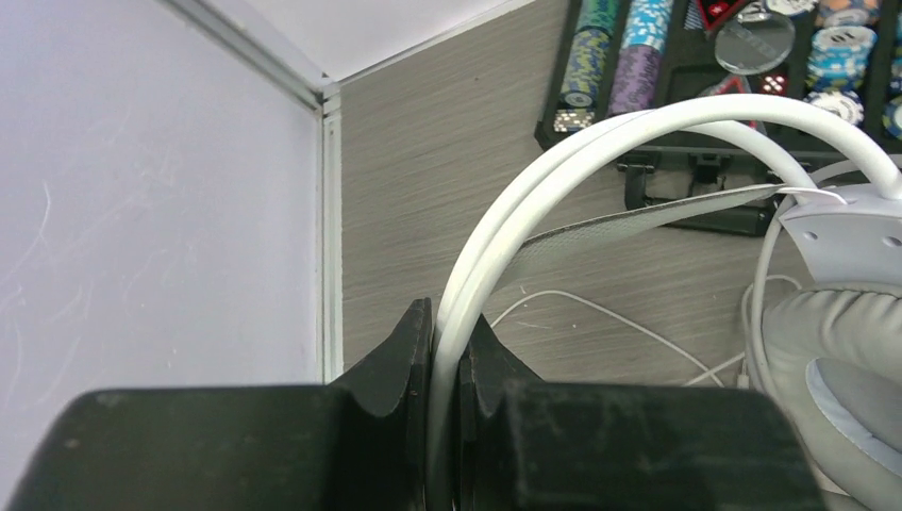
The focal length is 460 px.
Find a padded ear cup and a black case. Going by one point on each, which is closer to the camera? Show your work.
Padded ear cup: pixel (831, 329), depth ≈ 15.1 cm
Black case: pixel (700, 154), depth ≈ 40.1 cm
Comparison: 15.1 < 40.1
Closer: padded ear cup
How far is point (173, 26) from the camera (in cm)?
54.9
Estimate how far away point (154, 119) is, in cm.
50.4
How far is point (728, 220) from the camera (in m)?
0.405
